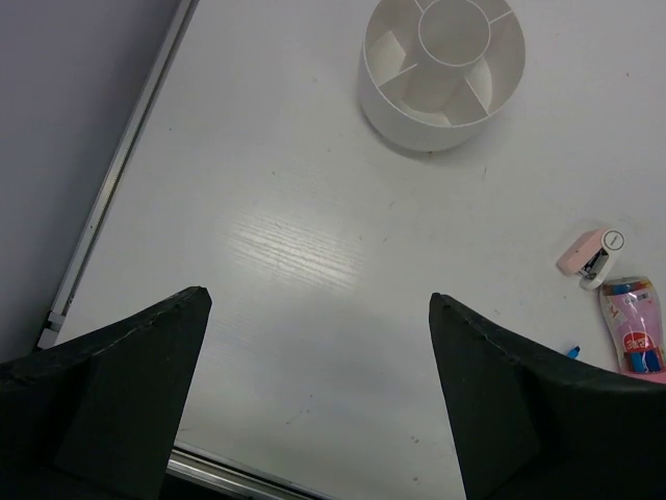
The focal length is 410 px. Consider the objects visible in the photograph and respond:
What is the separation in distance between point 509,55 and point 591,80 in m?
0.158

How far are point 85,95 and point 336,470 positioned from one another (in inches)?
18.14

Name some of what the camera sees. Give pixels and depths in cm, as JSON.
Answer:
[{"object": "container", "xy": [443, 69], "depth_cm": 34.5}]

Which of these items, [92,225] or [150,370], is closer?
[150,370]

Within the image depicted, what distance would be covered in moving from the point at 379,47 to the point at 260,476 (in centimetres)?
44.5

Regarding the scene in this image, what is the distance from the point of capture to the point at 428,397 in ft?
1.409

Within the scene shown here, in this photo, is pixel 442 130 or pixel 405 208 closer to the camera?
pixel 442 130

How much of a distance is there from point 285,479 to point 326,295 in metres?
0.194

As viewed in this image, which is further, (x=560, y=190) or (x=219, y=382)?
(x=560, y=190)

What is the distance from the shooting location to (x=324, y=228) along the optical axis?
44.1 cm

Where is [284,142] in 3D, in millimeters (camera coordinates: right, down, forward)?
(-53, -122, 447)

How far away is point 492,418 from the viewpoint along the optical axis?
9.0 centimetres

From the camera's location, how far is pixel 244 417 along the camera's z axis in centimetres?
42.2

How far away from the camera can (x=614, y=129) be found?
1.509 ft

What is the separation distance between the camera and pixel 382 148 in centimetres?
45.0

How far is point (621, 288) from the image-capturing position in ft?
1.355

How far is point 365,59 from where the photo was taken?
1.171 ft

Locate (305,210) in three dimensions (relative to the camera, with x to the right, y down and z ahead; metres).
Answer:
(-0.030, -0.046, 0.441)
